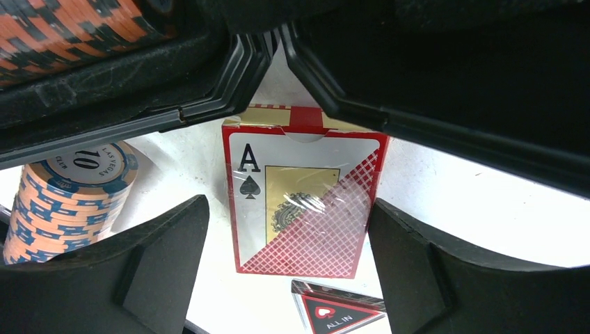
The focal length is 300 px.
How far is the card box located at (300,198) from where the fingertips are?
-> 1.7 cm
